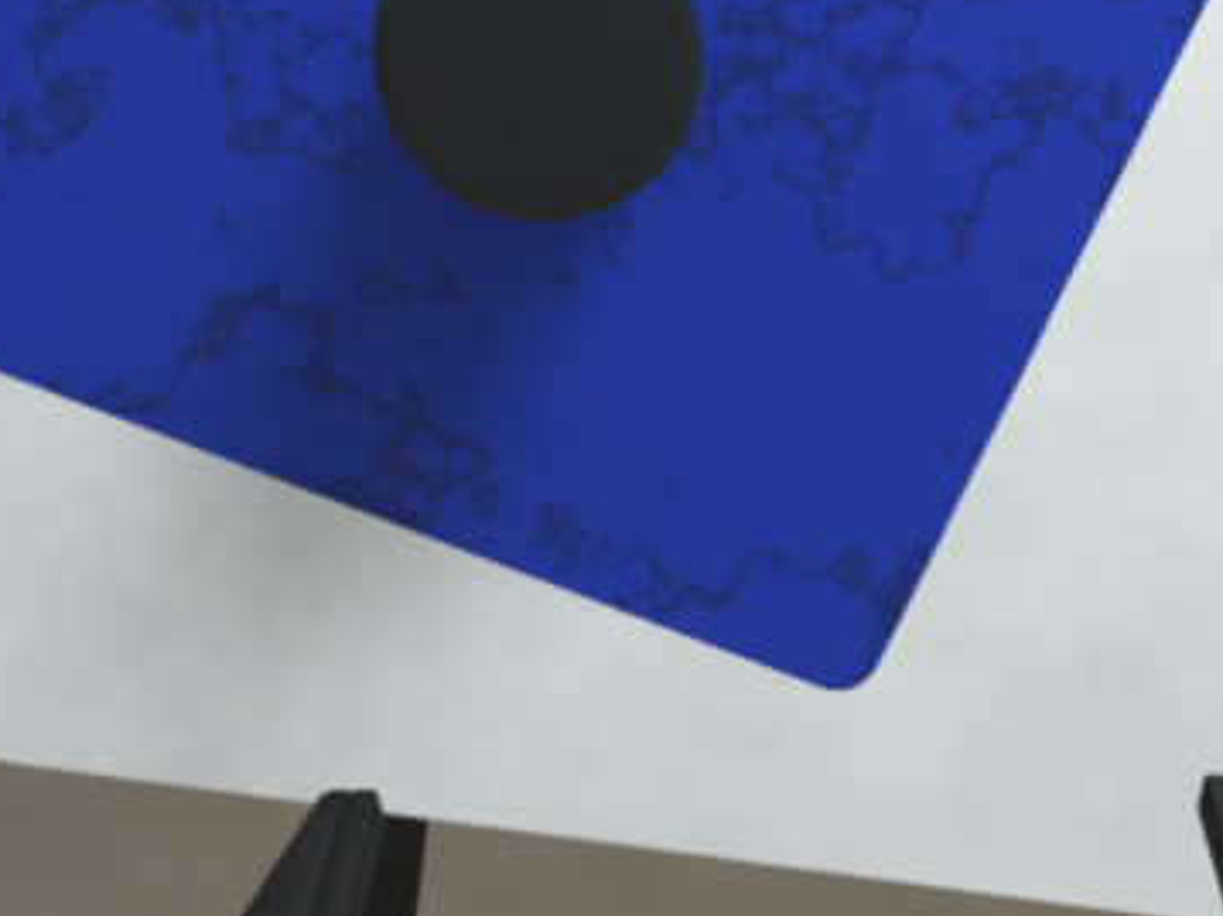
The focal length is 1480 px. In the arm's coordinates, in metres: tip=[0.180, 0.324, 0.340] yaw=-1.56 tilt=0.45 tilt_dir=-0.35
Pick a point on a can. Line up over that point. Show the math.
Can: at (538, 52)
Spot straight below the gripper: (595, 265)
Offset right in the picture ≈ -0.014 m
Offset up in the picture ≈ 0.063 m
Picture right, in the arm's axes = (cos(yaw), sin(yaw)) = (cos(-1.56), sin(-1.56)) = (0.011, -1.000)
Picture up, in the arm's axes = (-sin(yaw), cos(yaw)) = (1.000, 0.011)
Move = offset right * picture right + offset up * picture up = -0.014 * (0.011, -1.000) + 0.063 * (1.000, 0.011) = (0.063, 0.015) m
New position = tip + move = (0.180, 0.324) + (0.063, 0.015) = (0.243, 0.339) m
Length of the move = sqrt(0.063^2 + 0.015^2) = 0.065 m
Lined up before the move (within 0.02 m)? 0.065 >= 0.02, so no
